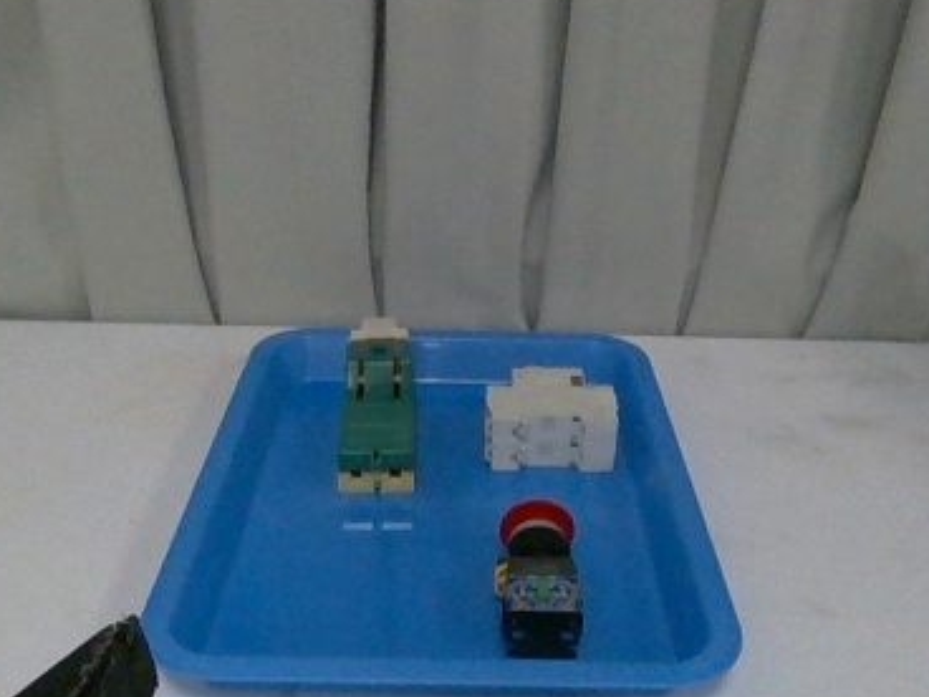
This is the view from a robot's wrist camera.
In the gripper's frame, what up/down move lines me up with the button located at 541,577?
down: 22.8 centimetres
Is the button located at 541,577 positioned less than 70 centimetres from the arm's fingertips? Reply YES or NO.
YES
